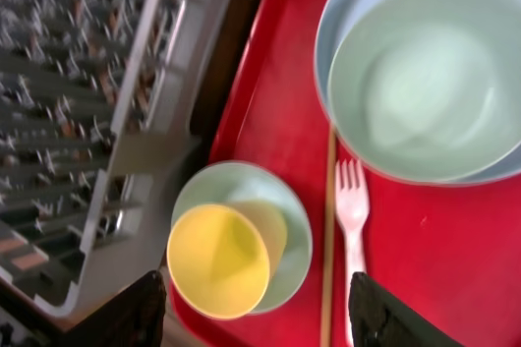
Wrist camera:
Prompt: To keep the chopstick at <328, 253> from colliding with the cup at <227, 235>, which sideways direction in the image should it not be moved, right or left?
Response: left

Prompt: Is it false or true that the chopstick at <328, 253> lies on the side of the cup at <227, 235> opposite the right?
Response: false

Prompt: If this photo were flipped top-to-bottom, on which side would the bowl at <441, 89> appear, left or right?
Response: right

